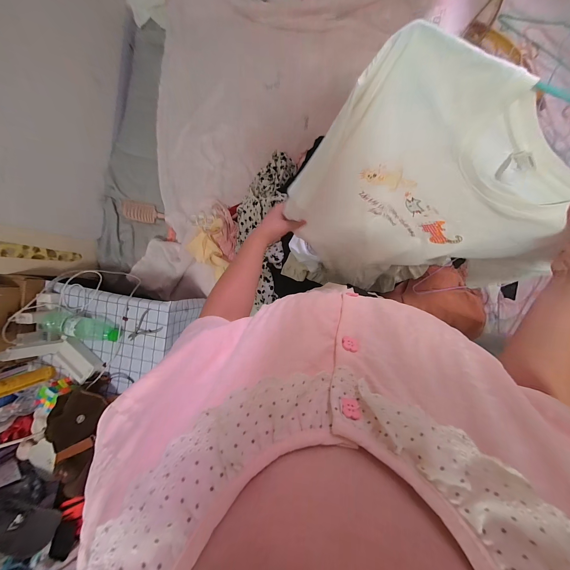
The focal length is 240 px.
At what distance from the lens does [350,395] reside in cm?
20.0

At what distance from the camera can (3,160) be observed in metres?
0.690

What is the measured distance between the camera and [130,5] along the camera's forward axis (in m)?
0.891

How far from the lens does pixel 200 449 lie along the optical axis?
0.168 metres

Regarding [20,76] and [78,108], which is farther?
[78,108]

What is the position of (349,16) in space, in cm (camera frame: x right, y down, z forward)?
(22.4, -92.9, 83.6)

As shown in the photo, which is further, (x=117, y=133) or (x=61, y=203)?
(x=117, y=133)

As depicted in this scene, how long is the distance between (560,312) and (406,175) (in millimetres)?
284

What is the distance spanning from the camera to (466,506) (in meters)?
0.140

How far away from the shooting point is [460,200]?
1.317ft

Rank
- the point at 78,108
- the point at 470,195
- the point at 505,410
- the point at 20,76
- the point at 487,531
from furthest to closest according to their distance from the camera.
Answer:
1. the point at 78,108
2. the point at 20,76
3. the point at 470,195
4. the point at 505,410
5. the point at 487,531

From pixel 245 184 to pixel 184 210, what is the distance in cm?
26.9

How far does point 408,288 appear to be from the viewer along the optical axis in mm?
789

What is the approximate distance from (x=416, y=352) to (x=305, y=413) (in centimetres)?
11.8

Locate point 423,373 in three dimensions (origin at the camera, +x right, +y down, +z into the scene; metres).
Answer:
(0.120, 0.077, 0.210)

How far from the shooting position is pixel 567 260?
1.087 ft

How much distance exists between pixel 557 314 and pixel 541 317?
1.6 centimetres

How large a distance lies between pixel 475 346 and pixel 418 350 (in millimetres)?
69

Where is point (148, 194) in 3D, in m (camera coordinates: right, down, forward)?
(-0.528, -0.349, 0.933)

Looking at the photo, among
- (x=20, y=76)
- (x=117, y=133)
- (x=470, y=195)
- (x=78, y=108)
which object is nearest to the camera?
(x=470, y=195)

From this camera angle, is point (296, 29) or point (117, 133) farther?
point (117, 133)

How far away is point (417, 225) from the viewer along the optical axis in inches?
19.36

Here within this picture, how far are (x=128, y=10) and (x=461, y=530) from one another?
1.532 meters
